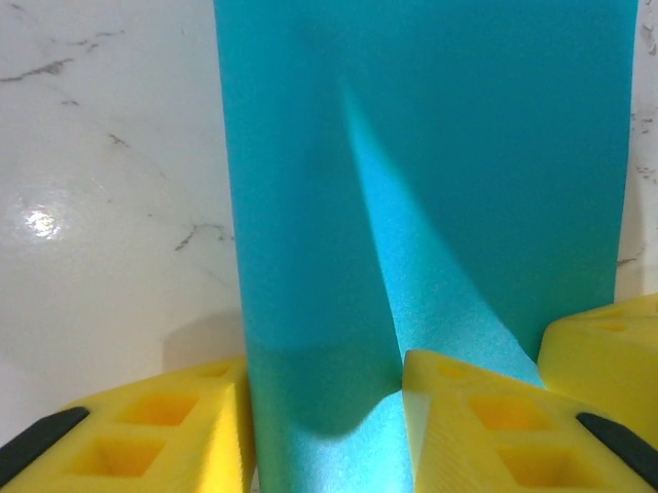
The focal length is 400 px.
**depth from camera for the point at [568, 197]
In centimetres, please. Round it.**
About 9 centimetres

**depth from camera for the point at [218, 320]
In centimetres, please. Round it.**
About 9 centimetres

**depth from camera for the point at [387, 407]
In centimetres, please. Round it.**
About 9 centimetres

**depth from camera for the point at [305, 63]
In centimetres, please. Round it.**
About 7 centimetres

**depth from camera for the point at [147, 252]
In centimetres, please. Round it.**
About 8 centimetres

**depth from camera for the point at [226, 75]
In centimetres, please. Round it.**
About 7 centimetres

